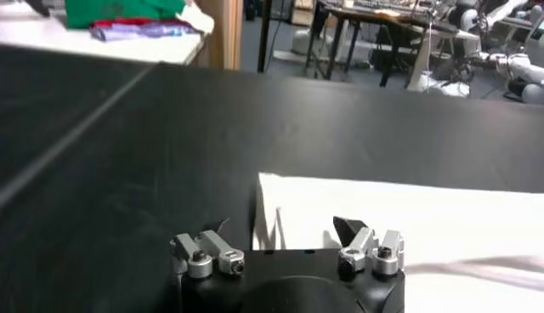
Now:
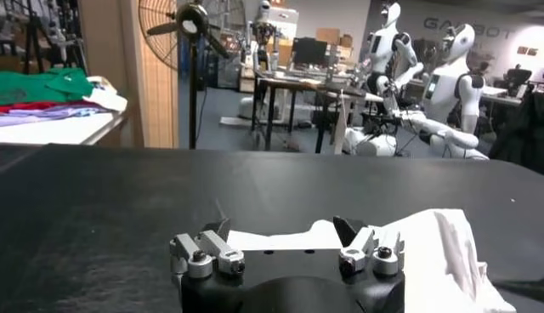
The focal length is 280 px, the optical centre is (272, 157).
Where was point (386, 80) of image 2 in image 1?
[475, 14]
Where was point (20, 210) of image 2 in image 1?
[168, 125]
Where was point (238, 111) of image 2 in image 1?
[291, 45]
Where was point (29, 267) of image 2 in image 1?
[203, 181]
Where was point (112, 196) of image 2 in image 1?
[245, 119]
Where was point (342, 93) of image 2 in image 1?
[431, 27]
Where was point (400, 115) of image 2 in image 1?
[497, 58]
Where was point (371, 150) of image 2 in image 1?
[438, 98]
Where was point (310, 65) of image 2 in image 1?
out of view
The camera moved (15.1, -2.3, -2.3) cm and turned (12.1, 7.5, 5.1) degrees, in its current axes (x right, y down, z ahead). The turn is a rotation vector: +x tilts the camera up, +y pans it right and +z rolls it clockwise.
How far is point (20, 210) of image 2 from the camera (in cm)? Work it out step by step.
Match in image 1: (168, 125)
Lens distortion: small
With the camera's turn undone = (168, 125) rotated by (-12.1, -7.5, -5.1) degrees = (124, 196)
Parallax in x = 124 - 20 = 104 px
Pixels from centre = 124 - 272 = -148 px
Depth = (focal length * move right - pixels from centre * move ahead) / parallax = (280 * 15.1 - (-148) * (-2.3)) / 104 = (4228 - 340.4) / 104 = 3887.6 / 104 = 37.4 cm
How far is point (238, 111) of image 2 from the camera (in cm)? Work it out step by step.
Match in image 1: (291, 45)
Lens distortion: small
With the camera's turn undone = (291, 45) rotated by (-12.1, -7.5, -5.1) degrees = (247, 109)
Parallax in x = 247 - 238 = 9 px, too small to triangulate
Estimated depth: about 437.2 cm
